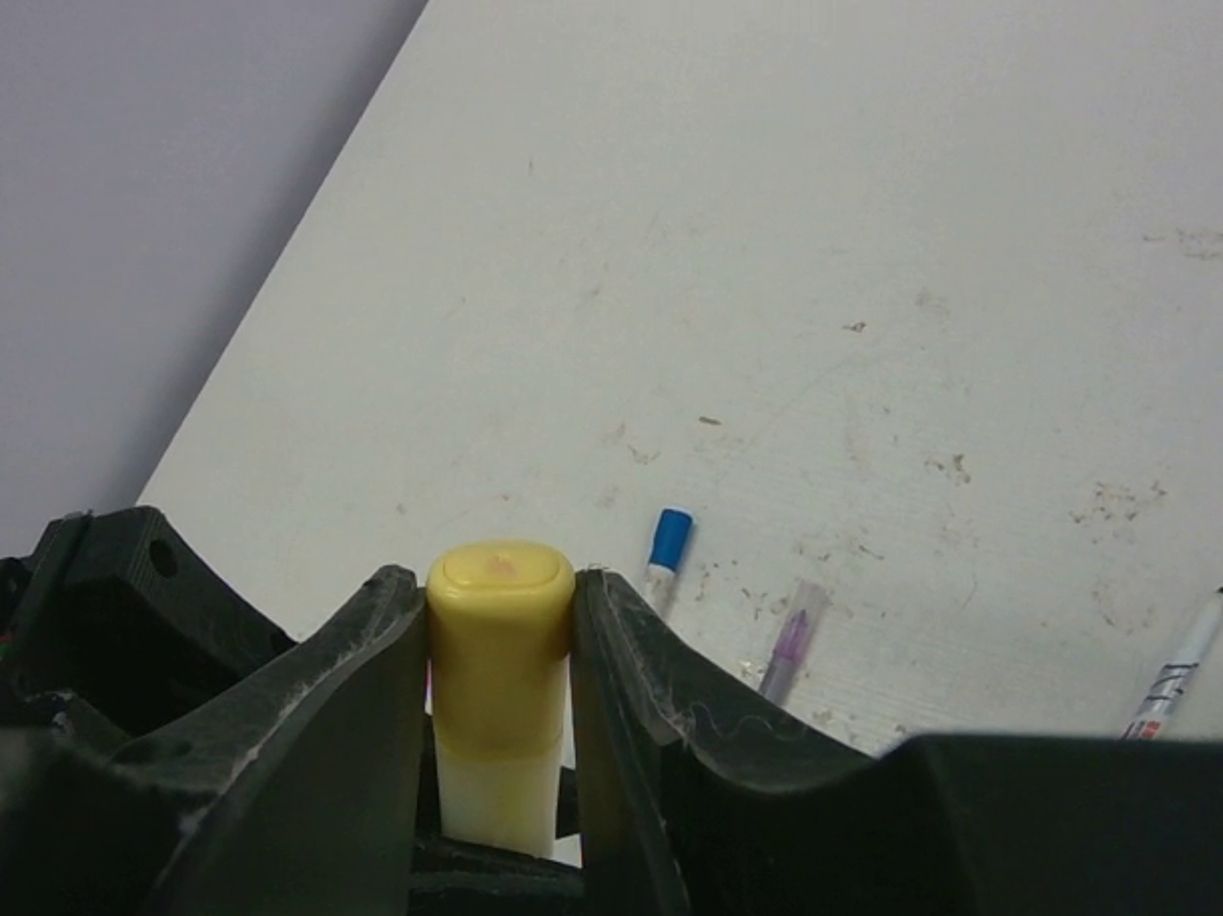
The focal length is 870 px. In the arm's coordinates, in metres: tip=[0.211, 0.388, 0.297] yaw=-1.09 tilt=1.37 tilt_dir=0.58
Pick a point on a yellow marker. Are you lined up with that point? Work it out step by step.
Yellow marker: at (500, 582)
Where the gripper would land if it went straight down: (497, 586)
Offset right in the picture ~ 0.007 m
Offset up in the picture ~ -0.005 m
Picture right, in the arm's axes = (cos(yaw), sin(yaw)) = (cos(-1.09), sin(-1.09)) = (0.462, -0.887)
Picture up, in the arm's axes = (-sin(yaw), cos(yaw)) = (0.887, 0.462)
Move = offset right * picture right + offset up * picture up = 0.007 * (0.462, -0.887) + (-0.005) * (0.887, 0.462) = (-0.001, -0.009) m
Target = tip + move = (0.211, 0.388) + (-0.001, -0.009) = (0.210, 0.379) m
Distance to move = sqrt((-0.001)**2 + (-0.009)**2) = 0.009 m
Lined up (within 0.02 m)? 0.009 < 0.02, so yes
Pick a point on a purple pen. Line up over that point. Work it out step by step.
Purple pen: at (806, 606)
Where the gripper would land if it went straight down: (497, 586)
Offset right in the picture ~ 0.023 m
Offset up in the picture ~ 0.083 m (as if seen from straight overhead; perspective puts the point's pixel below the landing spot)
Picture right, in the arm's axes = (cos(yaw), sin(yaw)) = (cos(-1.09), sin(-1.09)) = (0.462, -0.887)
Picture up, in the arm's axes = (-sin(yaw), cos(yaw)) = (0.887, 0.462)
Move = offset right * picture right + offset up * picture up = 0.023 * (0.462, -0.887) + 0.083 * (0.887, 0.462) = (0.084, 0.018) m
Target = tip + move = (0.211, 0.388) + (0.084, 0.018) = (0.295, 0.406) m
Distance to move = sqrt(0.084**2 + 0.018**2) = 0.086 m
Lined up before the move (within 0.02 m)? 0.086 >= 0.02, so no
